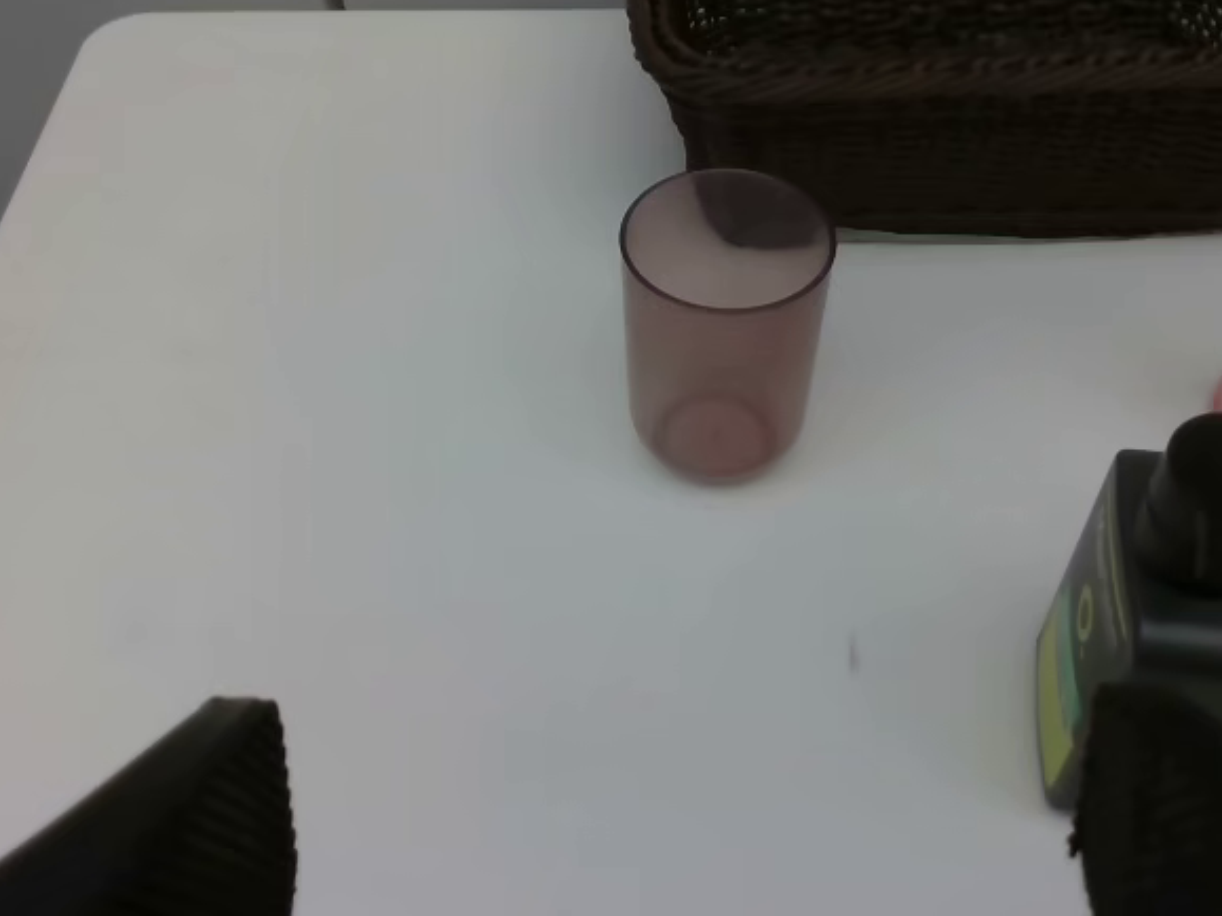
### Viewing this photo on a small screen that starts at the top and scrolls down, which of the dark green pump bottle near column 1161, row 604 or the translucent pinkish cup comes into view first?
the translucent pinkish cup

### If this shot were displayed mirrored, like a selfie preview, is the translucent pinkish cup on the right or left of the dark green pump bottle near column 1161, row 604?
right

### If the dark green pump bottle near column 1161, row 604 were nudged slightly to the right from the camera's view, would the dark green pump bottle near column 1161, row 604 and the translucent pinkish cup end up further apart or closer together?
further apart

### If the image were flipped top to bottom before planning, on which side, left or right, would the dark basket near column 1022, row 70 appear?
right

